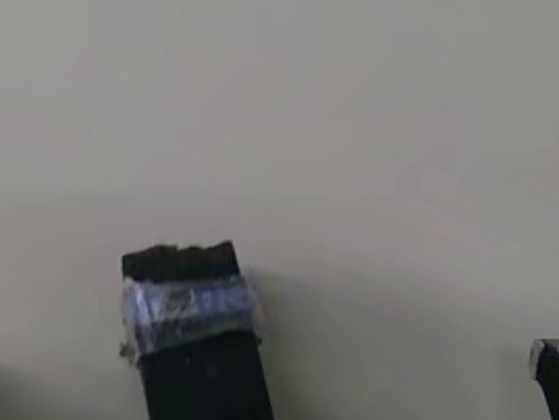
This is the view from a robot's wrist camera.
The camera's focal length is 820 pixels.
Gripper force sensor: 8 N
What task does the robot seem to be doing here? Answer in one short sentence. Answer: No clear task can be made out, as only a plain surface and some dark parts are in view.
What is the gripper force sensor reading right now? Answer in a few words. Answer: It reads 8 N.
Need depth of the spot at [206, 408] from the camera. Answer: 9.2 cm
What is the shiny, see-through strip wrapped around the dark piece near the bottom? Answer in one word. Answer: Tape
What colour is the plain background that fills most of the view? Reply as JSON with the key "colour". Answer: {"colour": "grey"}
